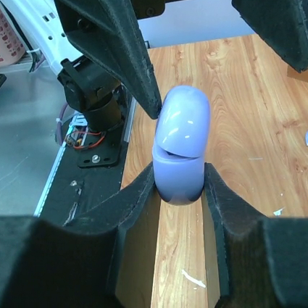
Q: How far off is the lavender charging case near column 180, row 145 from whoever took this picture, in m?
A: 0.102 m, roughly.
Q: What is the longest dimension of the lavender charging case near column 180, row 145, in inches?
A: Approximately 1.9 in.
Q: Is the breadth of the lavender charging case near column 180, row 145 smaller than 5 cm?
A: yes
